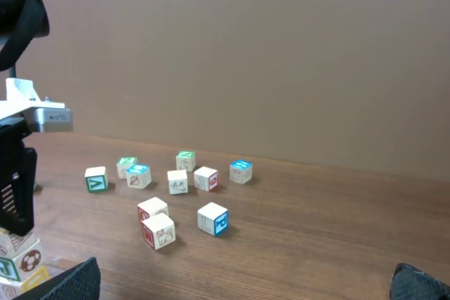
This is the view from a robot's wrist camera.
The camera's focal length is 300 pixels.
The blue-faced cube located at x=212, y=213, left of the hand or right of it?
Should be left.
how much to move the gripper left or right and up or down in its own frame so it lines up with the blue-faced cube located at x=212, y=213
Shift 46 mm left and 153 mm down.
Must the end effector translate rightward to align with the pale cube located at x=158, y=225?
No.
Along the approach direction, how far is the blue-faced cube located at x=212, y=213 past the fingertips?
That'd be 268 mm.
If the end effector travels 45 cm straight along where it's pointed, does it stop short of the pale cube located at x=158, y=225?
No.
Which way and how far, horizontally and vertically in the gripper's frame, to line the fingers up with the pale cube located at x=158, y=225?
Go 110 mm left and 152 mm down.
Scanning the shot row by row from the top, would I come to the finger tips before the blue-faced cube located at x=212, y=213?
No.
